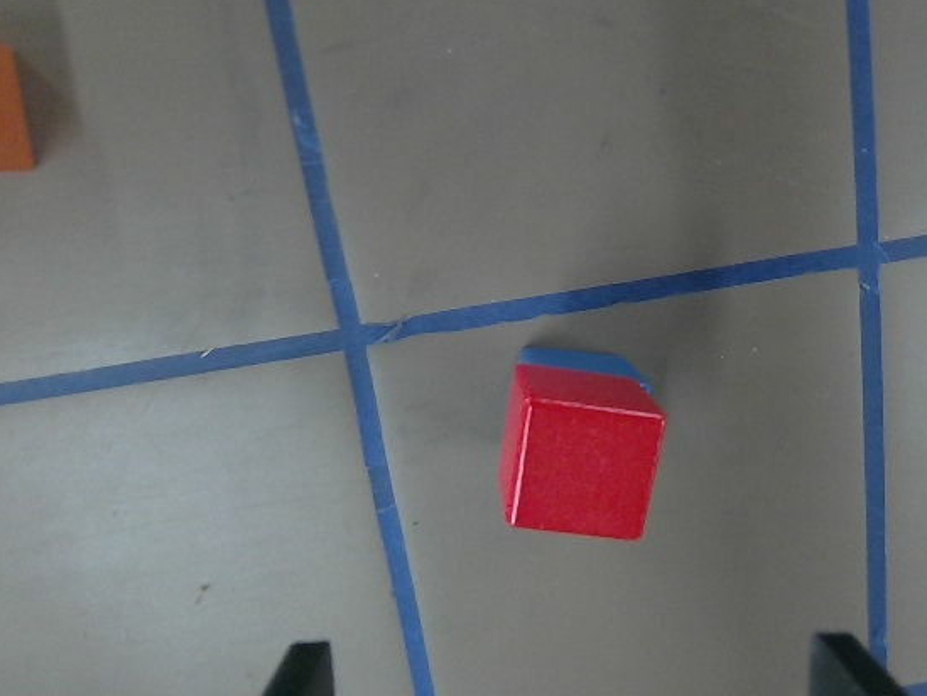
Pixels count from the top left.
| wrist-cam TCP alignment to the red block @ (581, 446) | 0.01 meters to the right, 0.02 meters up |
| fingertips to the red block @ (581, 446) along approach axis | 0.11 meters |
